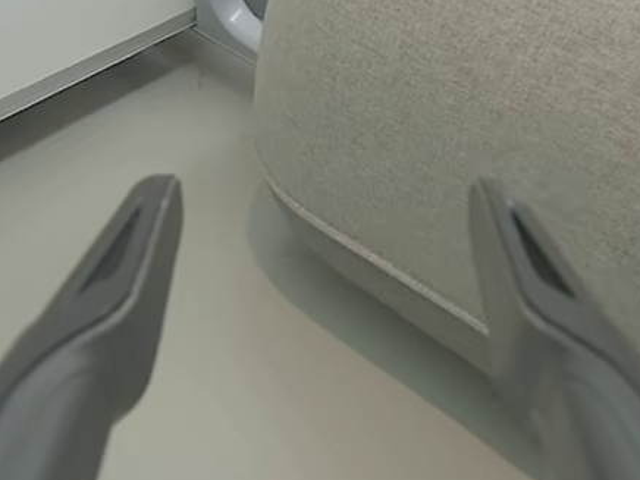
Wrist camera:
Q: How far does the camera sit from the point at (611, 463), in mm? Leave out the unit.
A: 70
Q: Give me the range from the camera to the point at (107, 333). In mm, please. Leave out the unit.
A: 78
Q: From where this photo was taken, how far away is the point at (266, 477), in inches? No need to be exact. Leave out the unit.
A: 19
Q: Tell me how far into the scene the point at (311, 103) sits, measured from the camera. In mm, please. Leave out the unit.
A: 423
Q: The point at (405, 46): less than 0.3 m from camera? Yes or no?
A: No.
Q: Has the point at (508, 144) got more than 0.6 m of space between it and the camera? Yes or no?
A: No.
